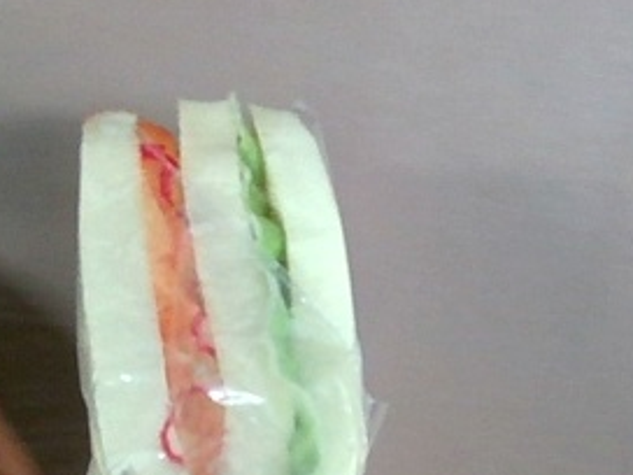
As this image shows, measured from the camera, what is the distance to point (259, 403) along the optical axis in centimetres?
13.3

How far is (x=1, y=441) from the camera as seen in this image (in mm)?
284

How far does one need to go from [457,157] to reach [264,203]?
0.614ft

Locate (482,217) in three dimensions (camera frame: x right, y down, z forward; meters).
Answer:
(0.062, -0.007, 0.337)

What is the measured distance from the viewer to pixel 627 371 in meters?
0.346

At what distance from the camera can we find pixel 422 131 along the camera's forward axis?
33.3 cm

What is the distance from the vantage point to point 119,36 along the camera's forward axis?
12.82 inches

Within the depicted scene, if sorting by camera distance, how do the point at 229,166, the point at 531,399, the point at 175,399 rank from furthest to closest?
the point at 531,399 → the point at 229,166 → the point at 175,399

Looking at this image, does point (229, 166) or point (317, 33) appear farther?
point (317, 33)

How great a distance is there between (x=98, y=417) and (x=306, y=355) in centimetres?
3.3

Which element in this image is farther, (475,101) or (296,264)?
(475,101)

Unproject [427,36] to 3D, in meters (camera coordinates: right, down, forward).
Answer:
(0.039, -0.070, 0.328)

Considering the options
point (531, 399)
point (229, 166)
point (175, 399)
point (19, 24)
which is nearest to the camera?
point (175, 399)

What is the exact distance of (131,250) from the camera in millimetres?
148

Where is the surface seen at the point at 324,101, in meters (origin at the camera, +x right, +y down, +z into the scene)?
(0.003, -0.048, 0.330)

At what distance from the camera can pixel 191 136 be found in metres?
0.168

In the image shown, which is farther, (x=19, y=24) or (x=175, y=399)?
(x=19, y=24)

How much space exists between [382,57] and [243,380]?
215 millimetres

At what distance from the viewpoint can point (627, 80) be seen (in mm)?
332

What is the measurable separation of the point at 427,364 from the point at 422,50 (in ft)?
0.379

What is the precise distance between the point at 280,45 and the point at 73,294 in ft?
0.388

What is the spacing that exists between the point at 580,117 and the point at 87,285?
23.5 cm

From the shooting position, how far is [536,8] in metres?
0.328
